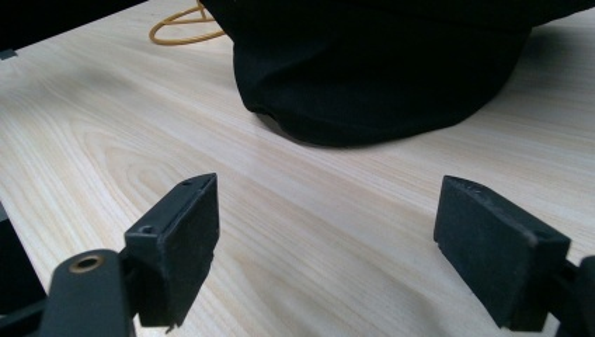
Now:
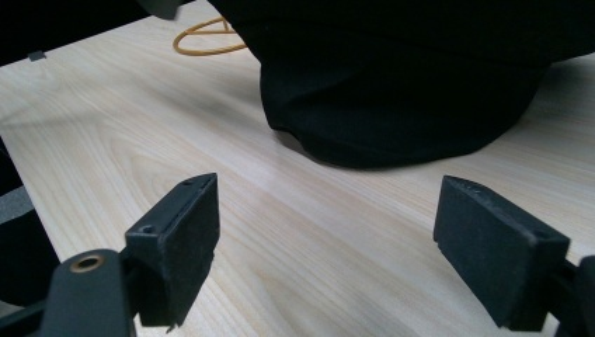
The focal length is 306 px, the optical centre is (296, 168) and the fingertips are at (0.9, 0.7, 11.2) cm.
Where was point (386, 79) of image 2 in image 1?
[362, 50]
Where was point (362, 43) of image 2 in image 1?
[335, 12]
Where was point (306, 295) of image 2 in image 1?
[287, 277]
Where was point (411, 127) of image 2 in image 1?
[392, 100]
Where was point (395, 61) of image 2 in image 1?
[370, 30]
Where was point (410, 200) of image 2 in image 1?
[395, 175]
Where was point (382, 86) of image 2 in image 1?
[358, 58]
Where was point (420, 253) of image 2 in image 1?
[407, 229]
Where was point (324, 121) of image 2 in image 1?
[301, 98]
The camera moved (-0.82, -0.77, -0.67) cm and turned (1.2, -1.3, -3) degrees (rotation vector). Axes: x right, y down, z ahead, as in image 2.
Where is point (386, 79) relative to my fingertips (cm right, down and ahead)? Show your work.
Same point in image 1: (362, 50)
Lens distortion: small
Corrected for the turn = (362, 50) rotated by (-1.2, 1.3, 3) degrees = (375, 60)
Parallax in y = 60 - 79 = -19 px
Pixels from centre = 60 - 168 = -108 px
Depth = (focal length × move down - pixels from centre × move ahead) / parallax = (306 × (-0.77) - (-108) × (-0.67)) / (-19) = (-235.62 - 72.36) / (-19) = -307.98 / (-19) = 16.2 cm
Right of the camera = (x - centre x) × depth / focal length = (386 - 296) × 16.2 / 306 = 4.8 cm
Down from the camera = (y - centre y) × depth / focal length = (79 - 168) × 16.2 / 306 = -4.7 cm
From the fingertips = (right, down, depth) - fingertips = (4.8, -4.7, 16.2) - (0.9, 0.7, 11.2) = (3.9, -5.4, 5.0) cm
Would the fingertips close on that exact spot? no
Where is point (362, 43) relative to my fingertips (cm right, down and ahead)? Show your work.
Same point in image 1: (335, 12)
Lens distortion: small
Corrected for the turn = (335, 12) rotated by (-1.2, 1.3, 3) degrees = (350, 22)
Parallax in y = 22 - 43 = -21 px
Pixels from centre = 22 - 168 = -146 px
Depth = (focal length × move down - pixels from centre × move ahead) / parallax = (306 × (-0.77) - (-146) × (-0.67)) / (-21) = (-235.62 - 97.82) / (-21) = -333.44 / (-21) = 15.9 cm
Right of the camera = (x - centre x) × depth / focal length = (362 - 296) × 15.9 / 306 = 3.4 cm
Down from the camera = (y - centre y) × depth / focal length = (43 - 168) × 15.9 / 306 = -6.5 cm
From the fingertips = (right, down, depth) - fingertips = (3.4, -6.5, 15.9) - (0.9, 0.7, 11.2) = (2.5, -7.2, 4.7) cm
Would the fingertips close on that exact spot? no
